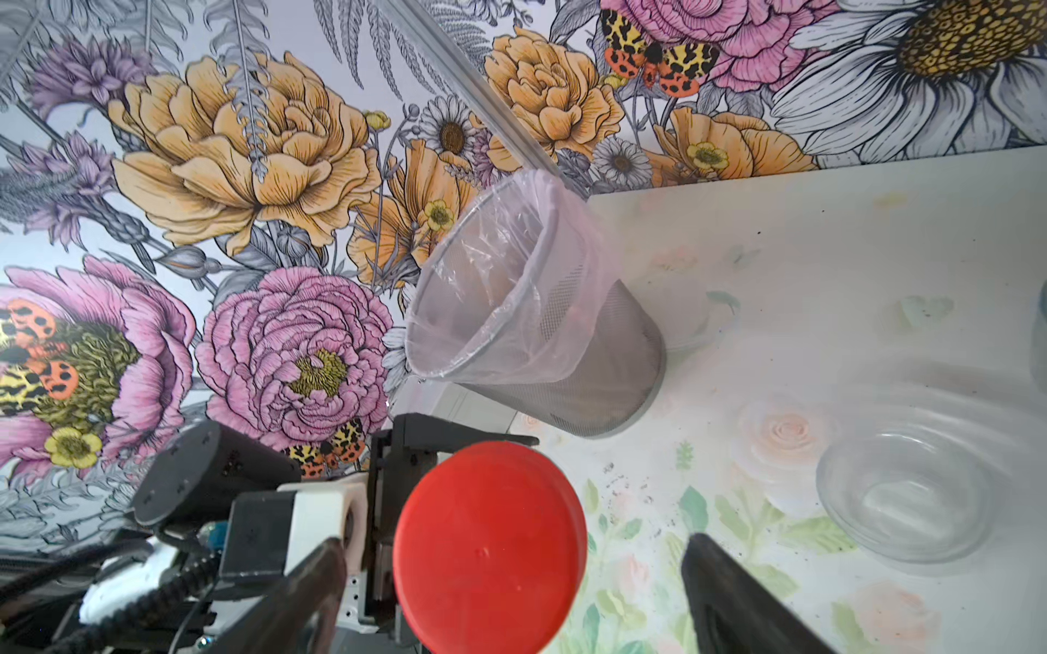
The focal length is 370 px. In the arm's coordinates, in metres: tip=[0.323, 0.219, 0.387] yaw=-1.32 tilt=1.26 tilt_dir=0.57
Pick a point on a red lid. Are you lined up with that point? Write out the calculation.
Red lid: pixel (488, 548)
Going straight down, the gripper lands at: (830, 625)
Offset right in the image ≈ -0.024 m
Offset up in the image ≈ 0.005 m
Image right, in the arm's axes = (cos(yaw), sin(yaw)) = (cos(-1.32), sin(-1.32)) = (0.248, -0.969)
Image up, in the arm's axes = (-sin(yaw), cos(yaw)) = (0.969, 0.248)
Move = offset right × image right + offset up × image up = -0.024 × (0.248, -0.969) + 0.005 × (0.969, 0.248) = (-0.001, 0.024) m
New position = tip + move = (0.323, 0.219) + (-0.001, 0.024) = (0.322, 0.243) m
Distance to move = √((-0.001)² + 0.024²) = 0.024 m
Lined up (within 0.02 m)? 0.024 ≥ 0.02, so no
